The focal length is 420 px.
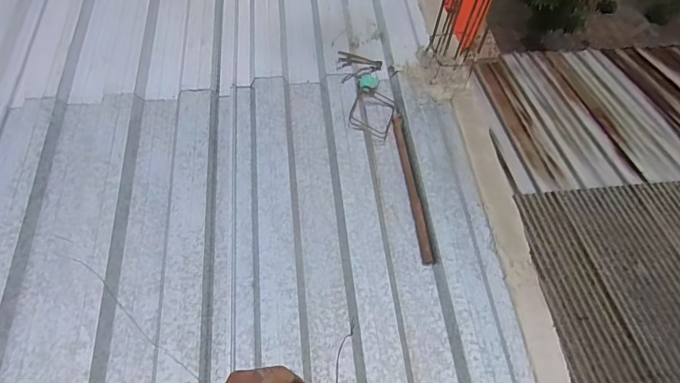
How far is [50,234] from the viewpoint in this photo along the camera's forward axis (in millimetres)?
1549

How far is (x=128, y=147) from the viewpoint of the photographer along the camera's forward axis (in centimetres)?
173.0

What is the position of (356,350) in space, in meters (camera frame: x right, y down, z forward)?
(0.056, 0.528, 1.387)

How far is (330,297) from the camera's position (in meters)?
1.484

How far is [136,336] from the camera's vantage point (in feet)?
4.600

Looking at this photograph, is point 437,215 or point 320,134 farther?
point 320,134

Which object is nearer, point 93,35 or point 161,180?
point 161,180

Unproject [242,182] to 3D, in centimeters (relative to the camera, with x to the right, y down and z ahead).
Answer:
(-39.6, -3.5, 168.9)

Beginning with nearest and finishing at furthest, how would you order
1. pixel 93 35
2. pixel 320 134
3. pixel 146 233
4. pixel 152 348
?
pixel 152 348 < pixel 146 233 < pixel 320 134 < pixel 93 35

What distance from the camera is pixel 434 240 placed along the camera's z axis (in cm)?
157.1

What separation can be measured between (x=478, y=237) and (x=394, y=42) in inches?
42.16

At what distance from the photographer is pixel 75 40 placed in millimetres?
2000

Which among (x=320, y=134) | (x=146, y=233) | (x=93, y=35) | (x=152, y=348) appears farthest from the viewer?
(x=93, y=35)

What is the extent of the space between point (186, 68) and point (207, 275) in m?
1.030

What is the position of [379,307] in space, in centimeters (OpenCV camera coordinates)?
(13.6, 39.8, 142.8)

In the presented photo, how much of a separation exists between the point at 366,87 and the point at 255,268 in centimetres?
98.5

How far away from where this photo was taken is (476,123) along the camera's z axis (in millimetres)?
1905

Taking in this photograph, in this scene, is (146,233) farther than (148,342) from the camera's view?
Yes

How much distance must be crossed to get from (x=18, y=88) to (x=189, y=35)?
0.800 m

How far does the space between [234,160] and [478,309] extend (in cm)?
111.1

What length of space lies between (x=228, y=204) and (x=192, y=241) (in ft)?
0.682

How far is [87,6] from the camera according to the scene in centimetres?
214.9

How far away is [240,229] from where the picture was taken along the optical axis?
1.607 m
